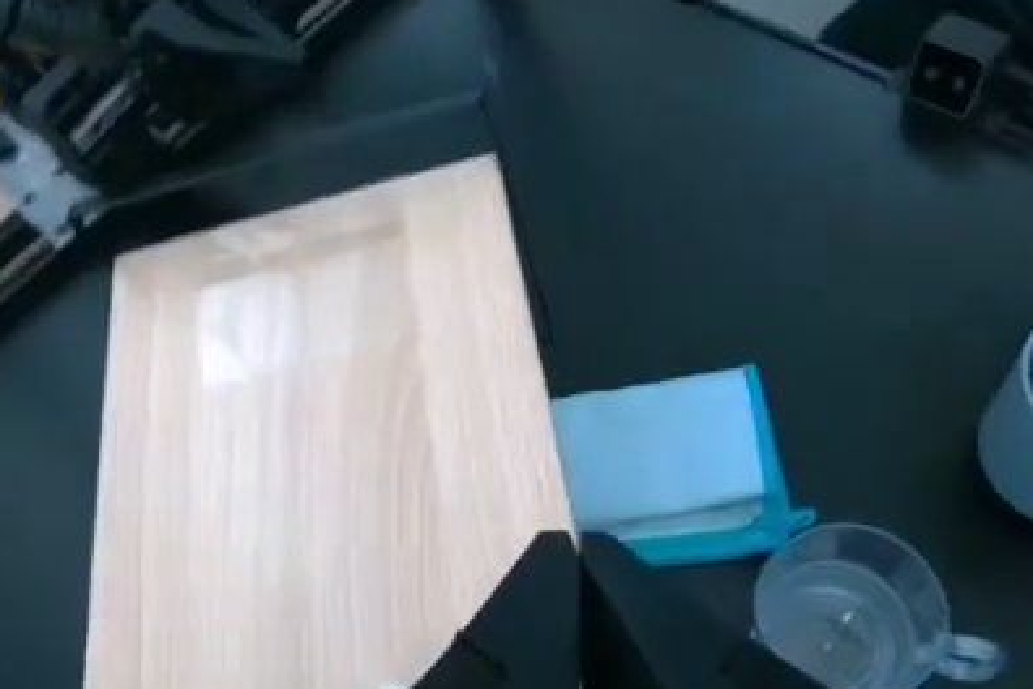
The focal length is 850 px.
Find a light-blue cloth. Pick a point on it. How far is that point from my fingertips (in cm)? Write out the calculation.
Where the fingertips would meet: at (578, 577), depth ≈ 11.0 cm
Light-blue cloth: at (669, 447), depth ≈ 45.5 cm
Ahead = object depth − fingertip depth = 45.5 − 11.0 = 34.5 cm
Right of the fingertips ≈ 8.1 cm
Down from the fingertips ≈ -0.9 cm
Distance = √(ahead² + right² + down²) = √(34.5² + 8.1² + (-0.9)²) = 35.4 cm
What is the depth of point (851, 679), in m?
0.36
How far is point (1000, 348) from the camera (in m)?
0.45
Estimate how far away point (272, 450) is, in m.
0.36
